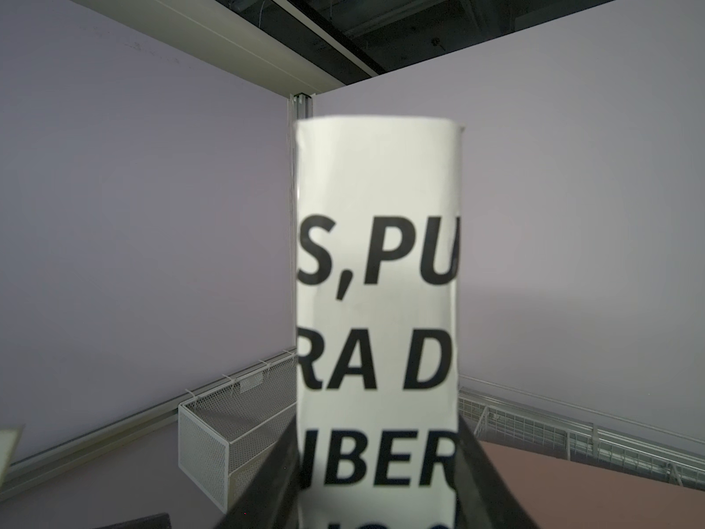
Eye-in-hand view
Measured in 3D, the distance from point column 168, row 146 to point column 168, row 172 is 4.0 cm.
Between point column 421, row 301 and point column 276, row 119, the object deeper in the scene is point column 276, row 119.
The distance from point column 694, row 404 to point column 276, row 119 is 82.8 cm.
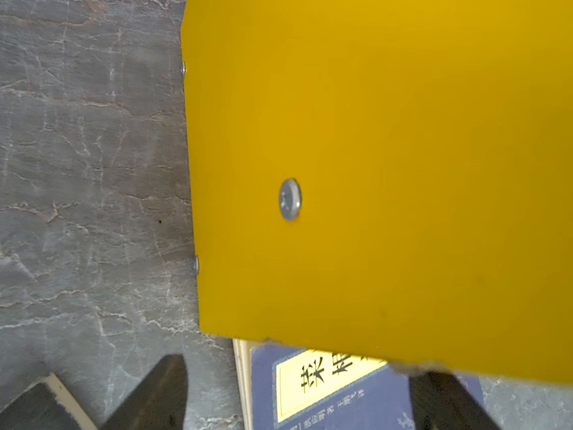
Measured in 3D, the distance from point column 456, row 109 to point column 30, row 212 is 21.4 cm.
Between point column 119, row 22 and point column 30, row 212, the object deeper in the scene is point column 119, row 22.
The distance from point column 340, row 358 to point column 321, row 259 is 15.2 cm.
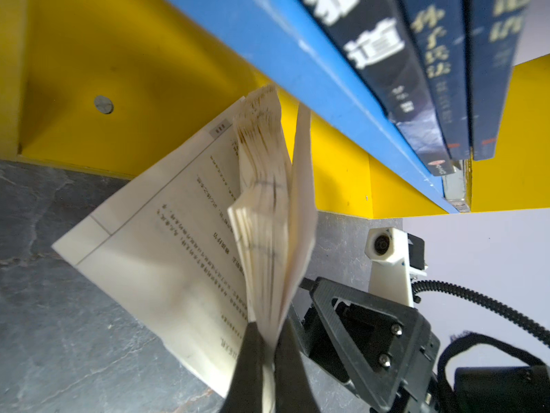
Measured in 3D, the distance from point column 28, row 176 to point column 151, row 372 is 12.8 cm.
Between point column 525, row 153 and point column 382, row 115, the object deeper in the scene is point column 525, row 153.
The distance from point column 410, row 251 to point column 396, row 352 is 9.7 cm.
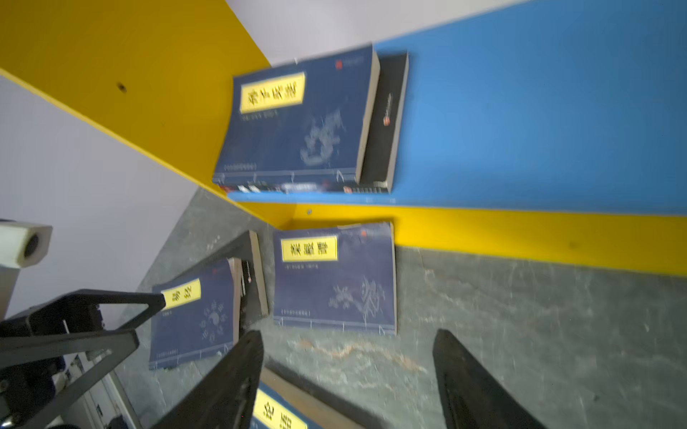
Measured in 3D, the distance from point column 240, row 273 to point column 145, row 396 is 26.3 cm.
Between point column 299, row 31 and point column 620, row 266, the object deeper in the scene is point column 299, row 31.
The distance from point column 299, row 31 to point column 400, row 365 is 61.4 cm.
